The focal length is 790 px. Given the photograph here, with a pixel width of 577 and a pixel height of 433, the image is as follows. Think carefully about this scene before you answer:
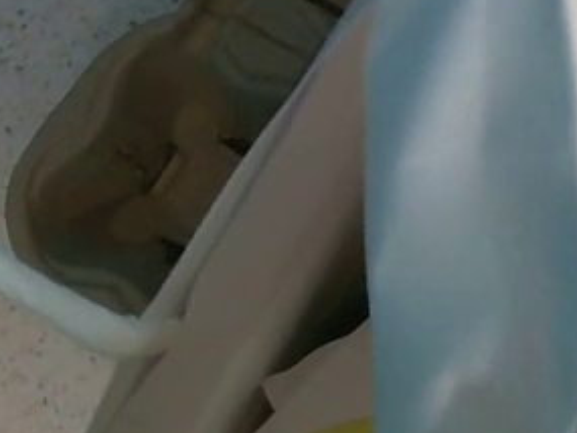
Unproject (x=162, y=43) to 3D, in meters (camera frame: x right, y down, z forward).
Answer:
(-0.042, -0.060, 0.277)

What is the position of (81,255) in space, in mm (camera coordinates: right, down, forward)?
(-67, 13, 276)

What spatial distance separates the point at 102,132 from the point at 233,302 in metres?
0.178

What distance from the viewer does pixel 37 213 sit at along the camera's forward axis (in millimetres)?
273

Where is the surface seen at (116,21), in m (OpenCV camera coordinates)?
(-0.078, -0.090, 0.375)

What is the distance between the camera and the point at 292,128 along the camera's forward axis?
104mm

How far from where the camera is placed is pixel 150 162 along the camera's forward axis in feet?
0.995

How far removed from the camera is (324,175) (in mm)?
106

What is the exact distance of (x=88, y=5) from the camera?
0.378m

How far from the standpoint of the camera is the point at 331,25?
0.883ft

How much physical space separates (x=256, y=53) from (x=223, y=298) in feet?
0.558

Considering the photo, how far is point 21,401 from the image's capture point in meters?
0.360

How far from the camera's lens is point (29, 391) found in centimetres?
36.1

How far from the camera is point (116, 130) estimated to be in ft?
0.922
